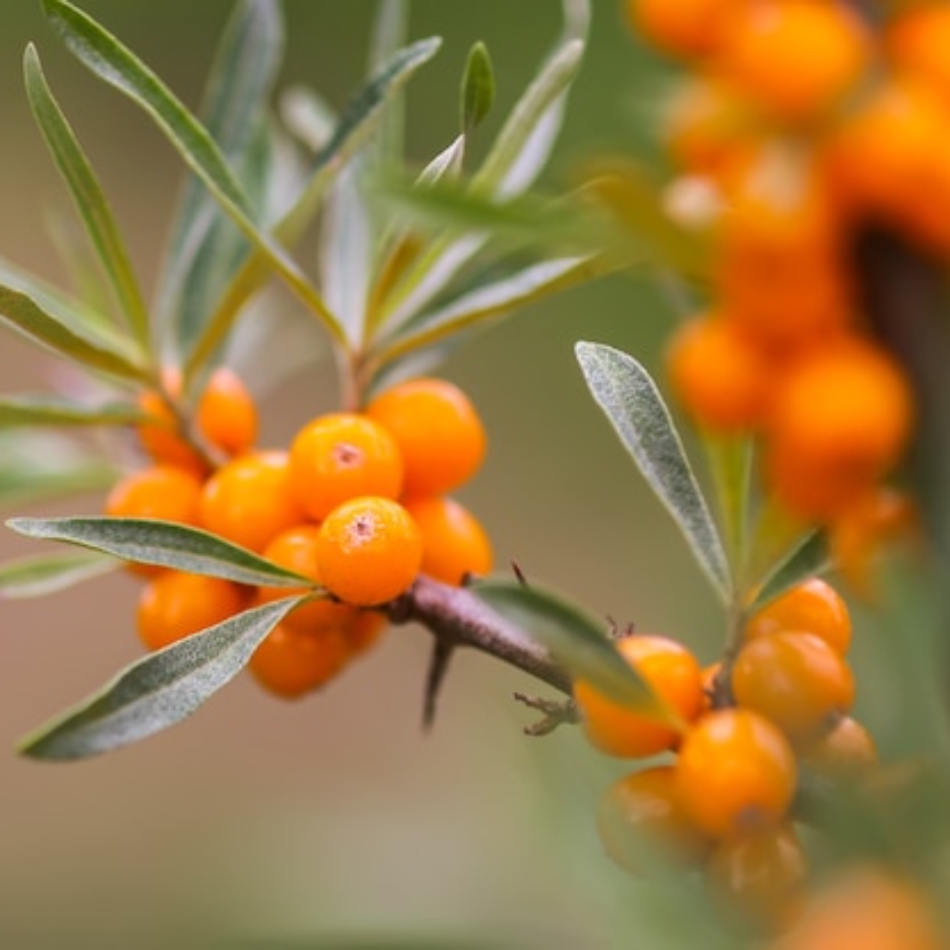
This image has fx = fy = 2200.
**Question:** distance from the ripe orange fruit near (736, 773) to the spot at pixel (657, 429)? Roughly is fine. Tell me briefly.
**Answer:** Roughly 31 mm in a straight line.

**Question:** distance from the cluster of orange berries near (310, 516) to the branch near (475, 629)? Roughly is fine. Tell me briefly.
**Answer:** Roughly 17 mm in a straight line.

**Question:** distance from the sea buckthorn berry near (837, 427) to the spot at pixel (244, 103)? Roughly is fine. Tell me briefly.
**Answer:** Roughly 80 mm in a straight line.

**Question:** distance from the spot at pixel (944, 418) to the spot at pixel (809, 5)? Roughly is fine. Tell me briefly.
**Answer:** Roughly 21 mm in a straight line.

